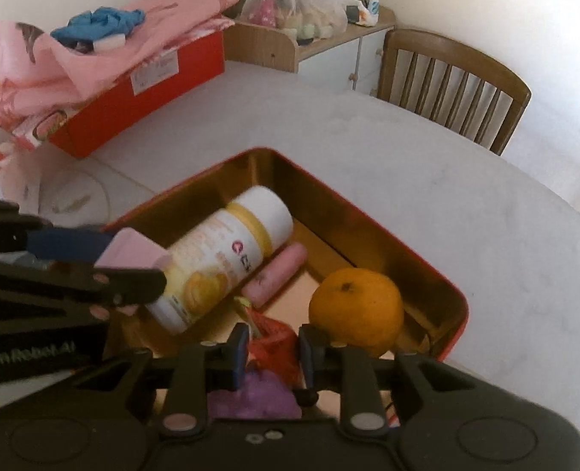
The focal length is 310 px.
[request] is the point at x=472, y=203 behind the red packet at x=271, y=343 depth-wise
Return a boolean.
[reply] true
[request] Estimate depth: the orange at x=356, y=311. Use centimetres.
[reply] 15.0 centimetres
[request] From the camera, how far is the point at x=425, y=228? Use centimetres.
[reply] 26.4 centimetres
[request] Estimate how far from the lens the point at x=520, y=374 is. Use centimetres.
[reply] 17.8 centimetres
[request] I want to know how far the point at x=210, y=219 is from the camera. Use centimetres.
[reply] 19.3 centimetres
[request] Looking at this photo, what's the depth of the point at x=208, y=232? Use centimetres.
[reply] 18.3 centimetres
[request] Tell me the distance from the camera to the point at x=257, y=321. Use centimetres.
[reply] 14.2 centimetres
